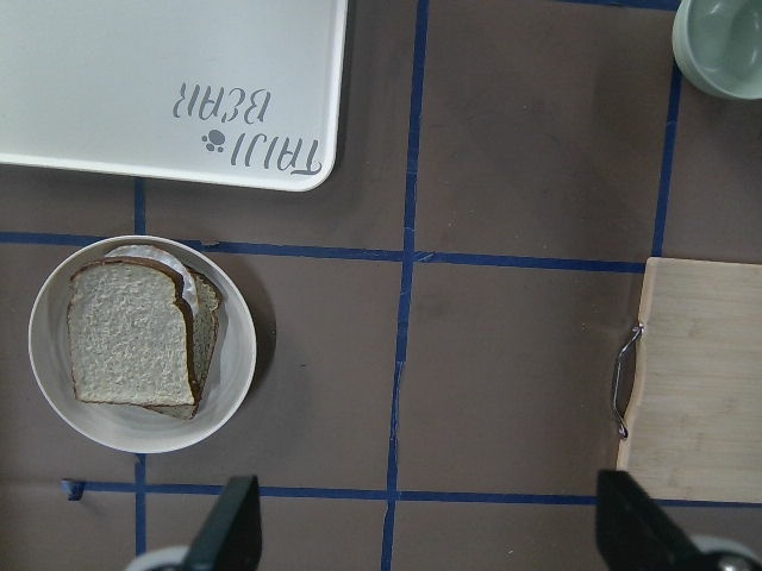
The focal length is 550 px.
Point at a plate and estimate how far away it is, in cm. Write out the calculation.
Position in the image: (123, 427)
Edges: (29, 344), (255, 344)
Span in the image = 255 - 29 = 226 px
True span: about 19.8 cm
Depth = focal length * true span / span in the image = 550 * 19.8 / 226 = 48.2 cm
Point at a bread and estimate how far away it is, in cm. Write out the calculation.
Position in the image: (131, 318)
Edges: (69, 339), (192, 328)
Span in the image = sqrt((192 - 69)^2 + (339 - 328)^2) = 123 px
True span: about 10.6 cm
Depth = focal length * true span / span in the image = 550 * 10.6 / 123 = 47.4 cm
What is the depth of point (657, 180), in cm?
51.3
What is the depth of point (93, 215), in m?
0.50
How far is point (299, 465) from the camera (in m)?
0.54
